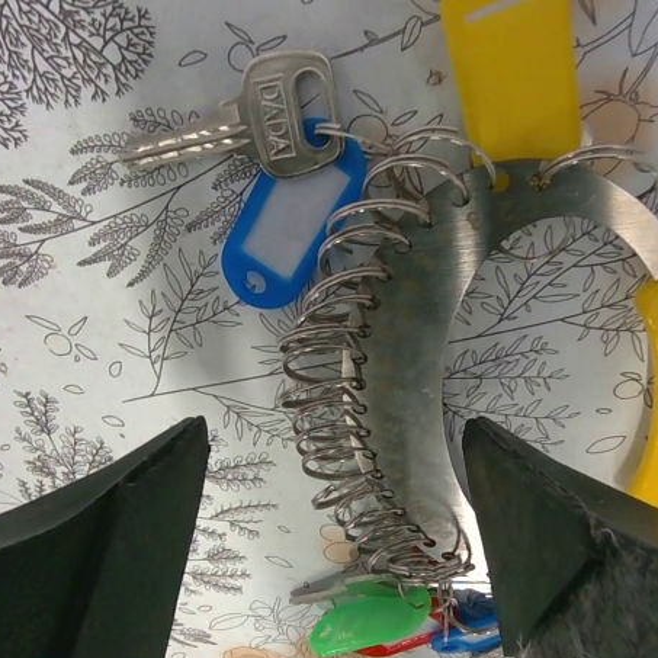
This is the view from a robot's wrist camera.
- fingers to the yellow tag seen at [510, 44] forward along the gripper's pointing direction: 2.7 centimeters
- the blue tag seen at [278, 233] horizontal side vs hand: left
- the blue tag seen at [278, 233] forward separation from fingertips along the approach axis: 2.7 centimeters
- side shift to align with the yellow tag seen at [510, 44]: right: 3.2 centimeters
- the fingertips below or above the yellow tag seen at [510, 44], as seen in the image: below
